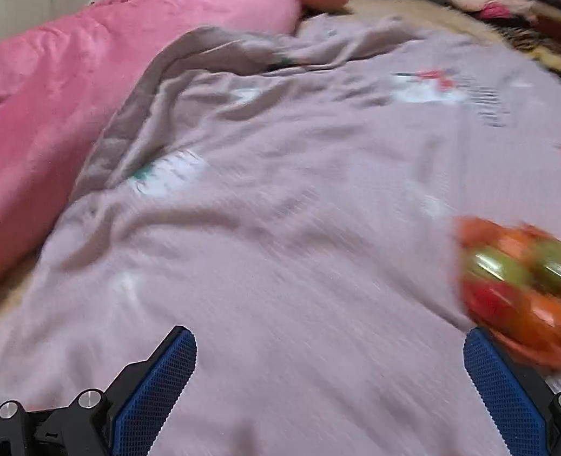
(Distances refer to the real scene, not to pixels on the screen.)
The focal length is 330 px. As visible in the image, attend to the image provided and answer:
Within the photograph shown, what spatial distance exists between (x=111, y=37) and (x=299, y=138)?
0.270 m

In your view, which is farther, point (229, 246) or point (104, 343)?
point (229, 246)

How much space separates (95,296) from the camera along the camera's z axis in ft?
0.694

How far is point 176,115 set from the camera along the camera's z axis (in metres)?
0.331

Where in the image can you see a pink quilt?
(31, 122)

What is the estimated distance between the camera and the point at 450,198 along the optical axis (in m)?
0.273

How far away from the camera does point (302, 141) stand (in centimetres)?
31.7

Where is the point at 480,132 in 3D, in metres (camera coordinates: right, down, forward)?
(0.247, -0.125, 0.353)

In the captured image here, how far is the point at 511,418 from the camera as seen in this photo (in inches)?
2.43

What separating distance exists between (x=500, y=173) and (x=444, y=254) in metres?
0.149

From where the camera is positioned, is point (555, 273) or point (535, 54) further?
point (535, 54)

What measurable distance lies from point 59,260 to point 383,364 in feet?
0.841

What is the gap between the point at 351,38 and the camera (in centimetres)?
50.5

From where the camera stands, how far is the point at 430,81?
0.464 meters

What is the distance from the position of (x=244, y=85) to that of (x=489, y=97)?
394 millimetres

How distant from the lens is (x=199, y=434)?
15.1 centimetres

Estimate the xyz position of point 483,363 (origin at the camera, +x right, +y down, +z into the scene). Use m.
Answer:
(0.063, 0.043, 0.085)

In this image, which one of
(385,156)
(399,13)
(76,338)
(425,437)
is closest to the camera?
(425,437)

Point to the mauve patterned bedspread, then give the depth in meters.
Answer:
[302, 219], 0.249 meters
